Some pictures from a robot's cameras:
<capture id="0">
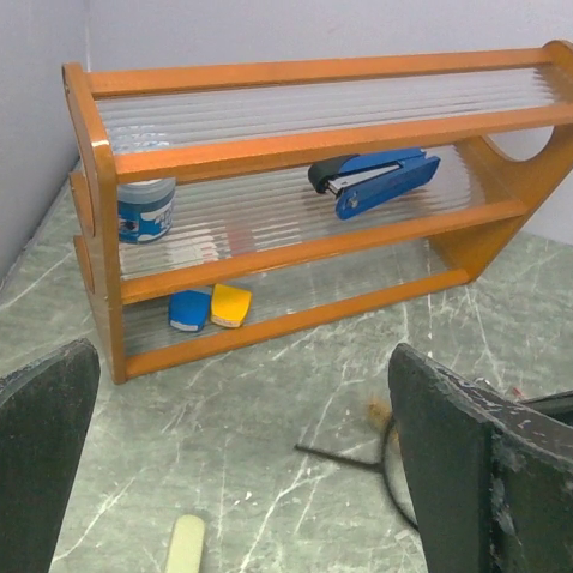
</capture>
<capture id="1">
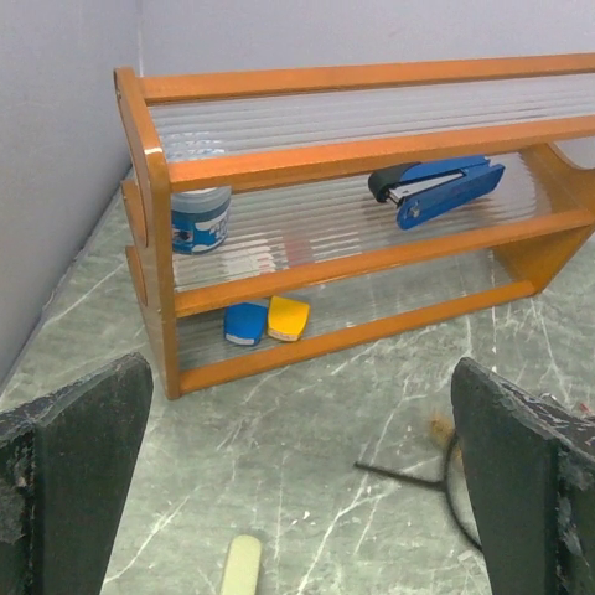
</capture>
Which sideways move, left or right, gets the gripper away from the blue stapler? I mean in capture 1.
left
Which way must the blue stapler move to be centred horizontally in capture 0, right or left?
left
